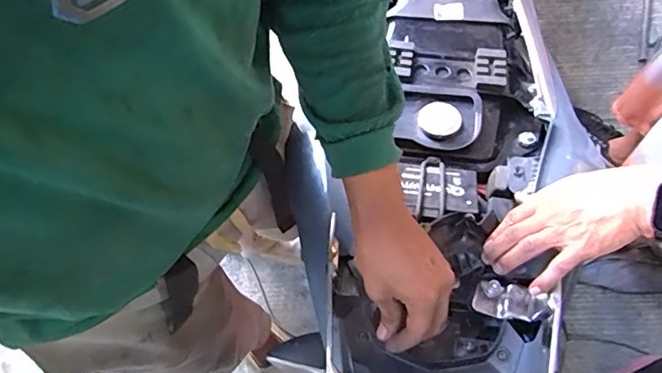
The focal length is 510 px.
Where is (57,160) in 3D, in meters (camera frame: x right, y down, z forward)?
(-0.130, -0.012, 0.245)

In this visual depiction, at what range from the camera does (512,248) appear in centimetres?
50.1

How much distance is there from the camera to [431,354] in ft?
1.66

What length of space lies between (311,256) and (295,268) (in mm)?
863

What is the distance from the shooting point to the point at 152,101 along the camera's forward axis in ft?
0.91

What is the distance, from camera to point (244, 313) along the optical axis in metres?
0.99

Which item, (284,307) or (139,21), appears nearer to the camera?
(139,21)

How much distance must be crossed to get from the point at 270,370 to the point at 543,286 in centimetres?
99.3

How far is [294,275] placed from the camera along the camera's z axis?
140.9cm

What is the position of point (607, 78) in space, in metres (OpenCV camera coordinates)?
(0.819, -0.320, 1.526)

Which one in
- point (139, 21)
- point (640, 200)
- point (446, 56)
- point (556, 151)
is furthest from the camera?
point (446, 56)

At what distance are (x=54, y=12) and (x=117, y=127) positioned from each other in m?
0.08

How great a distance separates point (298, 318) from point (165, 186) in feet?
3.67

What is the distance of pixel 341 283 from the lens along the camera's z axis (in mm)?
540

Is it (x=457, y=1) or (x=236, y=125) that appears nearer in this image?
(x=236, y=125)

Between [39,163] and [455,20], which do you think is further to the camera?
[455,20]

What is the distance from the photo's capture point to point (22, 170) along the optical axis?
23.1 cm

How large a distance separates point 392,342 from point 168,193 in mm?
262

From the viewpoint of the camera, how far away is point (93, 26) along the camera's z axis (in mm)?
214

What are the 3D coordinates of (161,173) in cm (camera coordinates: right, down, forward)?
(-10.4, -0.8, 31.5)

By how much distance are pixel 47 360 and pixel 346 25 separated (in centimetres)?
41.5

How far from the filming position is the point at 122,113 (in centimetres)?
26.3

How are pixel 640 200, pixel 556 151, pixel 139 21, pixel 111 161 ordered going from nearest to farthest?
pixel 139 21 < pixel 111 161 < pixel 640 200 < pixel 556 151
